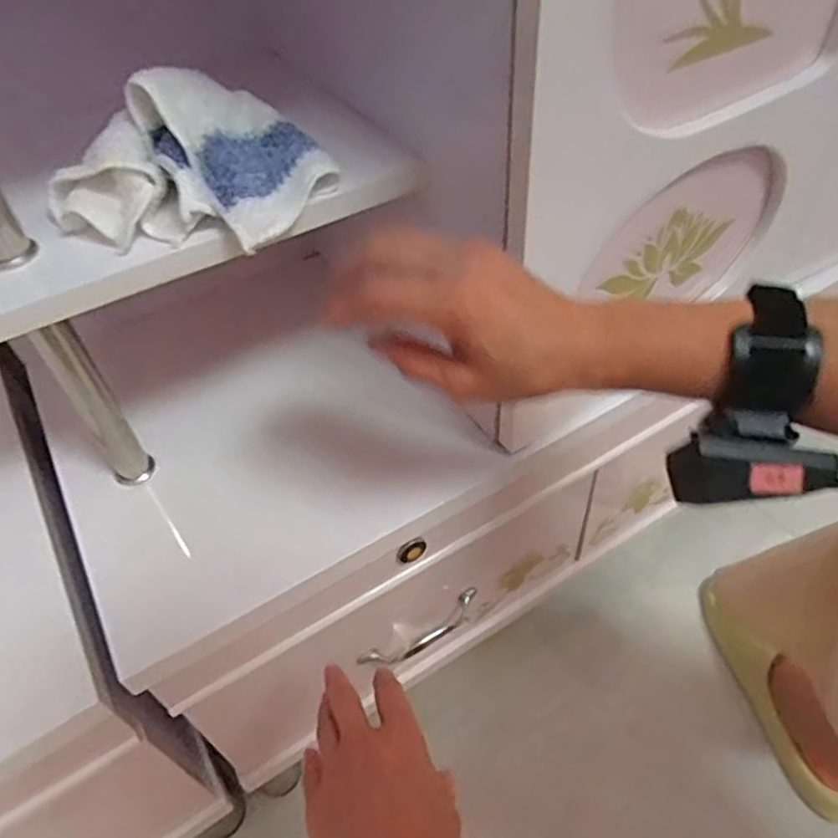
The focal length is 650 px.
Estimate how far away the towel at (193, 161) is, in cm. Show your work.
Endpoints: (48, 180), (338, 180)
Real size ≈ 16.1 cm
Size in the image = 338 - 48 = 290 px
Depth = focal length · real size / size in the image = 650 · 16.1 / 290 = 36.1 cm
